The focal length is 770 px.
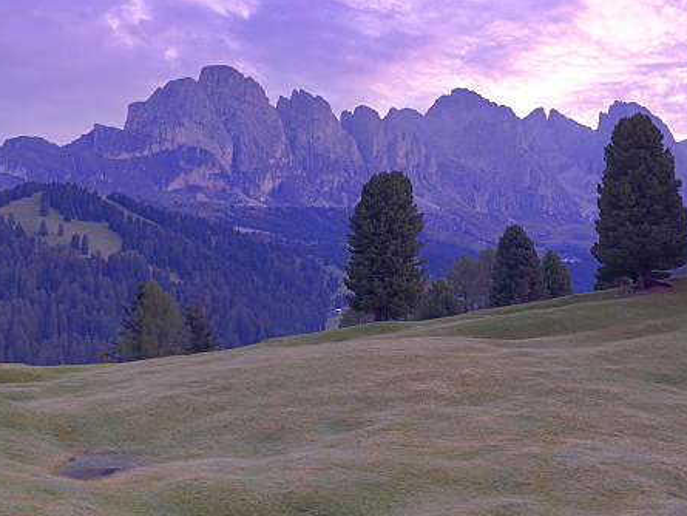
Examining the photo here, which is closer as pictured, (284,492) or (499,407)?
(284,492)

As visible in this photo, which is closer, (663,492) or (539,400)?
(663,492)

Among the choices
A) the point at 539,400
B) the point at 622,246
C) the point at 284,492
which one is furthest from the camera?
the point at 622,246

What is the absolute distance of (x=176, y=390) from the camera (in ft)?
165

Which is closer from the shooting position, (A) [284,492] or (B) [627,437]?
(A) [284,492]

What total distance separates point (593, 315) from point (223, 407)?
35.7 metres

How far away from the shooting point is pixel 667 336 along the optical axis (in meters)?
60.1

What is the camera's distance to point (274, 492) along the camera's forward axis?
32.3m

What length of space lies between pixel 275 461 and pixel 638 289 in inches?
1997

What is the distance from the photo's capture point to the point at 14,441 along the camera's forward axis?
38.3m

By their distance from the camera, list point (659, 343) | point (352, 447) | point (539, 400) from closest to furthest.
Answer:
point (352, 447), point (539, 400), point (659, 343)

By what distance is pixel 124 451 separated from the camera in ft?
131

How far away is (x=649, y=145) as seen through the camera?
7612 centimetres

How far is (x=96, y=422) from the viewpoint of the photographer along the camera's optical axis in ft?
143

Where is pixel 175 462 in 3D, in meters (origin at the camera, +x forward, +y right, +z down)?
(37.00, -7.97, 9.43)

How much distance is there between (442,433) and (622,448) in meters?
8.30

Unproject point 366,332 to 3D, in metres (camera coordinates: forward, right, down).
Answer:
(74.39, 1.97, 6.79)

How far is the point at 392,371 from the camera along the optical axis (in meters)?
51.8

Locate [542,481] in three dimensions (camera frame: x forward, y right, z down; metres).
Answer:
(33.34, 7.95, 8.87)

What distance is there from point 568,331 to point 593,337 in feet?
12.2

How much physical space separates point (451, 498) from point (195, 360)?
123ft

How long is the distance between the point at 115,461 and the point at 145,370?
2613cm

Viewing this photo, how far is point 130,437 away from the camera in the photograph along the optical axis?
1655 inches
